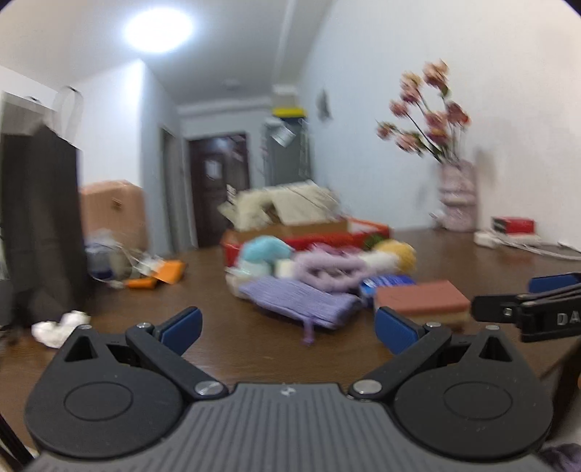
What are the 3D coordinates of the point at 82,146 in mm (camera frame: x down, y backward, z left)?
(-1125, -2342, 2422)

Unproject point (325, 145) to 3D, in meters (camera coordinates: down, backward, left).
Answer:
(-0.981, -2.594, -0.360)

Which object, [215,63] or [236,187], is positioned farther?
[236,187]

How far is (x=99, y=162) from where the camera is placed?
2420 millimetres

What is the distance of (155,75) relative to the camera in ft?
9.057

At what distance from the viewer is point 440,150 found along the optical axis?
2.589 feet

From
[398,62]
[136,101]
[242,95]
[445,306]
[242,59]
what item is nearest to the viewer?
[445,306]

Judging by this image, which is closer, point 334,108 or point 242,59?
point 334,108

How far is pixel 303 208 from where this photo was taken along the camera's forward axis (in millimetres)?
1372

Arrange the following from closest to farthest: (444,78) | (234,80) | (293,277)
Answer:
(293,277) < (444,78) < (234,80)

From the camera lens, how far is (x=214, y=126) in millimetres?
4551

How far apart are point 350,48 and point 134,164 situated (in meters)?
2.388

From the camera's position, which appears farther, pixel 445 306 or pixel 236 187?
pixel 236 187

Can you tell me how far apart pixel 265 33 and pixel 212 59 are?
821 mm

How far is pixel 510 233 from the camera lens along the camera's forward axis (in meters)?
0.526

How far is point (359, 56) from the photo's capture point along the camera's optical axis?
1.446m

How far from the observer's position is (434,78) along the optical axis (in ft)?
1.829

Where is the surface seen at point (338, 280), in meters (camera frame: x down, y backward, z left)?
(0.050, -0.349, -0.065)

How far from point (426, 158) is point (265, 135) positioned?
2.434 meters

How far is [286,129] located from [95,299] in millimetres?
3114

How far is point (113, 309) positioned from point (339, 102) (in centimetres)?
216.8

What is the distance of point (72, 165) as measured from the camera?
1.391ft

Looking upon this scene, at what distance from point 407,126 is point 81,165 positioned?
3.250m
